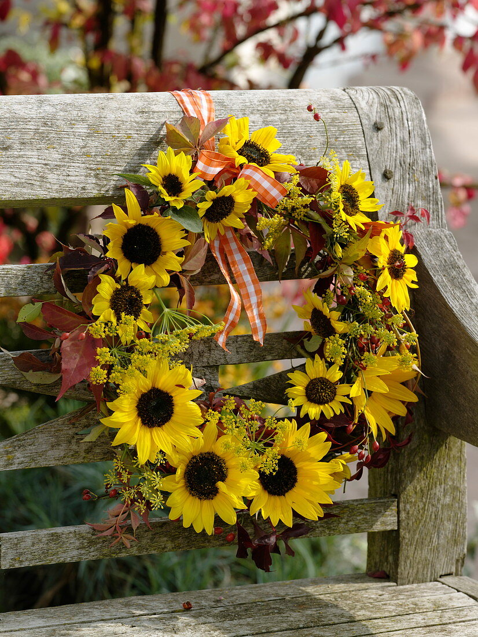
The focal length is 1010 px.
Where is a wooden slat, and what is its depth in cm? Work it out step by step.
Location: (430, 446)
Opposite edges: (403, 91), (430, 577)
Apparent span = sqrt((430 - 403)^2 + (577 - 91)^2) = 487 px
Actual span: about 50.4 cm
Distance = focal length * actual span / apparent span = 1010 * 50.4 / 487 = 104.5 cm
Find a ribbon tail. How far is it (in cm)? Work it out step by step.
Location: (246, 282)
Opposite edges: (227, 227), (263, 342)
Apparent span = sqrt((263 - 227)^2 + (342 - 227)^2) = 121 px
Actual span: about 11.3 cm
Distance = focal length * actual span / apparent span = 1010 * 11.3 / 121 = 94.3 cm
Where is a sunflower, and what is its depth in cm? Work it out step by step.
Location: (208, 482)
Opposite edges: (195, 529), (216, 426)
Apparent span = sqrt((216 - 195)^2 + (529 - 426)^2) = 105 px
Actual span: about 9.6 cm
Distance = focal length * actual span / apparent span = 1010 * 9.6 / 105 = 92.3 cm
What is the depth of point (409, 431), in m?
1.028
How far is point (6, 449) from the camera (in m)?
0.941
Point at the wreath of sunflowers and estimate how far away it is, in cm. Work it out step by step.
Location: (158, 335)
Opposite edges: (238, 555), (247, 119)
Apparent span = sqrt((247 - 238)^2 + (555 - 119)^2) = 436 px
Actual span: about 40.2 cm
Distance = focal length * actual span / apparent span = 1010 * 40.2 / 436 = 93.1 cm
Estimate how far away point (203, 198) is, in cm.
92.0
